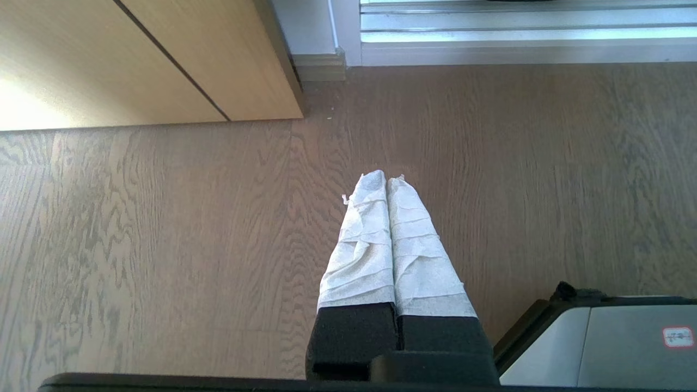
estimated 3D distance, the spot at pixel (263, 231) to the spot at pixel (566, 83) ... 27.4 in.
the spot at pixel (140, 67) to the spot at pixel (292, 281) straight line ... 17.3 in.
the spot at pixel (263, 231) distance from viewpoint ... 27.7 in.
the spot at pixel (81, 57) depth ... 20.4 in.
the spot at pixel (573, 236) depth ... 26.6 in.
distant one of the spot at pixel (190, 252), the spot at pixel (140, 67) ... The spot at pixel (190, 252).
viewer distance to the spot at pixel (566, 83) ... 29.1 in.
